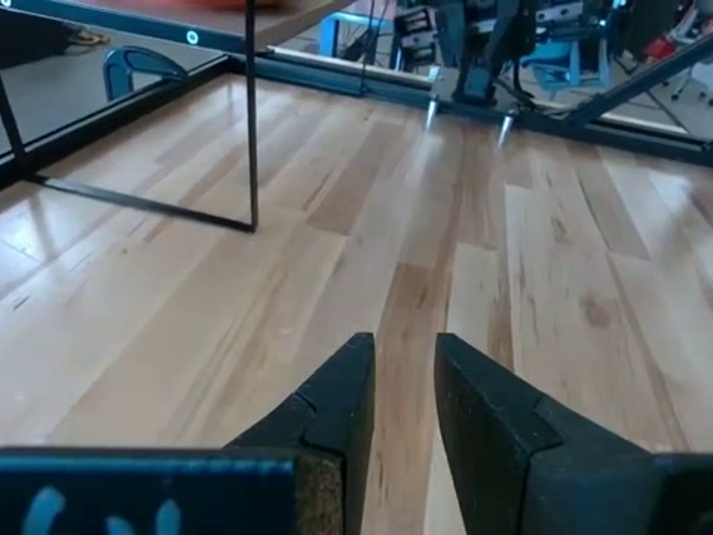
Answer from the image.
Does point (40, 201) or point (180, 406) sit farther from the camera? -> point (40, 201)
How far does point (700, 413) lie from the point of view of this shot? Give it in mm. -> 285 millimetres
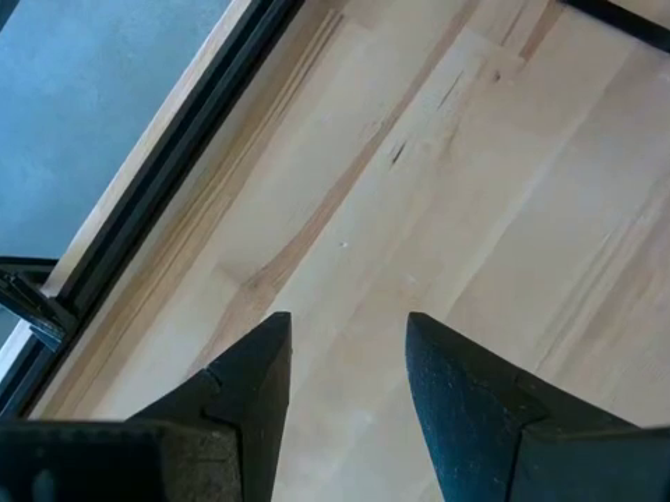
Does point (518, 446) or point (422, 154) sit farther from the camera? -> point (422, 154)
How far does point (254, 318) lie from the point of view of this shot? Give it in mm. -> 282 millimetres
